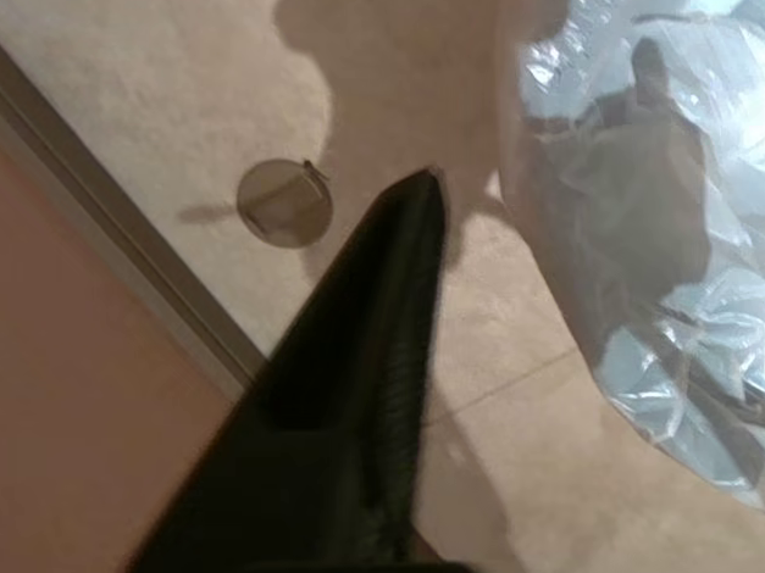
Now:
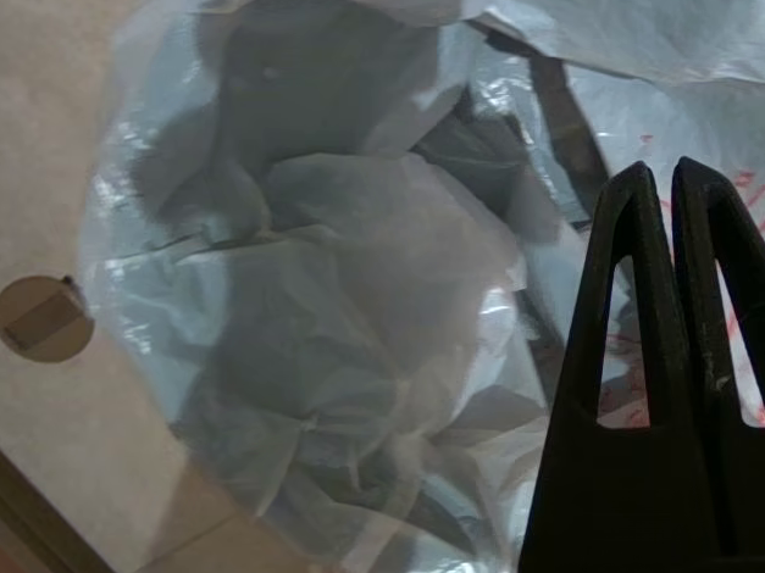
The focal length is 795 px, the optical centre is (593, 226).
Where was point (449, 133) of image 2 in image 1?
out of view
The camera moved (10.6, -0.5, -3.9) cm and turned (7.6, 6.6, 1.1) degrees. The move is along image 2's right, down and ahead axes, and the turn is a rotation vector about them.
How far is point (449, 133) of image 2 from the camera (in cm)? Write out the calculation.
In image 1: out of view, so can't triangulate
Depth by eye ~ 39.2 cm
